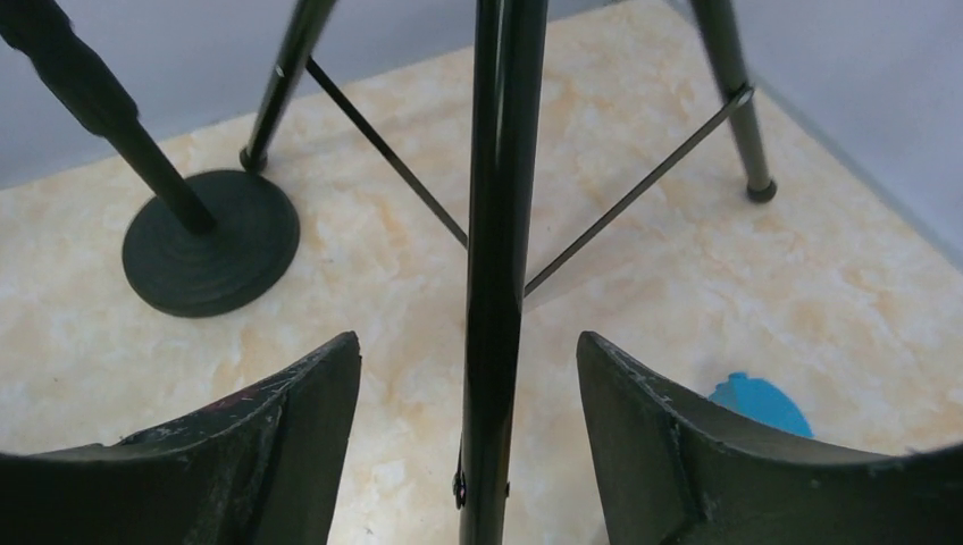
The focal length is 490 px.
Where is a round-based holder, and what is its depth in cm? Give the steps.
Position in the image: (199, 275)
Edge pixels: (134, 289), (288, 199)
Size in the image = √((288 − 134)² + (289 − 199)²) = 178 px
True size ≈ 10.7 cm
Depth = focal length × true size ÷ size in the image = 490 × 10.7 ÷ 178 = 29.5 cm
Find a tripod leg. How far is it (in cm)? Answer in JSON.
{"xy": [727, 44], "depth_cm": 18.3}
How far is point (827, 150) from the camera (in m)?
0.37
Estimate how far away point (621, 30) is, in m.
0.44
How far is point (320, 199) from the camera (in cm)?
34.8
